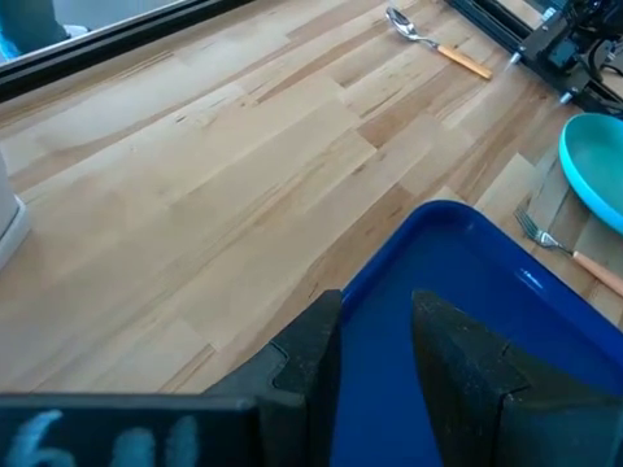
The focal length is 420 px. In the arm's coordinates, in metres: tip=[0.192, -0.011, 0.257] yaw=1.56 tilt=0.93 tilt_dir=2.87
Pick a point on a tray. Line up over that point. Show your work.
Tray: at (448, 254)
Going straight down, the gripper lands at: (248, 428)
Error right in the image ≈ 0.203 m
Error up in the image ≈ 0.186 m
Image right, in the arm's axes = (cos(yaw), sin(yaw)) = (cos(1.56), sin(1.56)) = (0.011, 1.000)
Image up, in the arm's axes = (-sin(yaw), cos(yaw)) = (-1.000, 0.011)
Move = error right · image right + error up · image up = 0.203 · (0.011, 1.000) + 0.186 · (-1.000, 0.011) = (-0.184, 0.205) m
Target = tip + move = (0.192, -0.011) + (-0.184, 0.205) = (0.008, 0.194) m
Distance to move = √((-0.184)² + 0.205²) = 0.275 m
Lined up to begin with (within 0.02 m)? 0.275 ≥ 0.02, so no
